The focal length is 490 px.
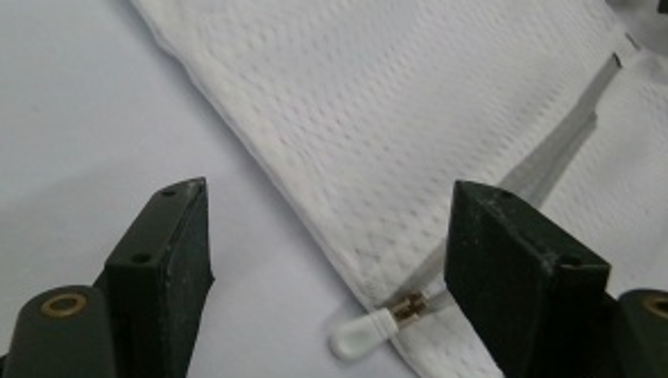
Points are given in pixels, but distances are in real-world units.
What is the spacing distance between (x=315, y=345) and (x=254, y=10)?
128 mm

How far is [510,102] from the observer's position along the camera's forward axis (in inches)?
9.69

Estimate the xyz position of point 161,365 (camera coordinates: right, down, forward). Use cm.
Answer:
(-2.6, 2.7, 7.2)

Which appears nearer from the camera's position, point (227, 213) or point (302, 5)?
point (227, 213)

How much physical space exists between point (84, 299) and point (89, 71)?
4.10 inches

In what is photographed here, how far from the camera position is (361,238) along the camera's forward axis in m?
0.169

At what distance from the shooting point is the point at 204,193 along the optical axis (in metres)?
0.103

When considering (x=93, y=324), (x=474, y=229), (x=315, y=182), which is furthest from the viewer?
(x=315, y=182)

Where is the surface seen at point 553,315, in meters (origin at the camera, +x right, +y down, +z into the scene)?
(0.033, 0.019, 0.077)

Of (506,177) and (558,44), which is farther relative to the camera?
(558,44)

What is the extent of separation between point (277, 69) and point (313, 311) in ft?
0.297

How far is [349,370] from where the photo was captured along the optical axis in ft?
0.480

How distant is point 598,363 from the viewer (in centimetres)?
7.5

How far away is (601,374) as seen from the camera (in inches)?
2.90

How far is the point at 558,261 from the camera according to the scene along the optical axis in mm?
76

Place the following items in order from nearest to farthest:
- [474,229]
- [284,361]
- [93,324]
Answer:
[93,324] → [474,229] → [284,361]

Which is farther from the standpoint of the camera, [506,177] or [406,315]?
[506,177]

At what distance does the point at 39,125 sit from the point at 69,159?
1.3 cm

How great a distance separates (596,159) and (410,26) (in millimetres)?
117

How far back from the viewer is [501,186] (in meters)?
0.218

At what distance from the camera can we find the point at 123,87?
0.150m

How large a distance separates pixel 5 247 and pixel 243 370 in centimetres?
6.9

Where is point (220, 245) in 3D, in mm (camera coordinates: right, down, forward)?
(-34, 17, 143)
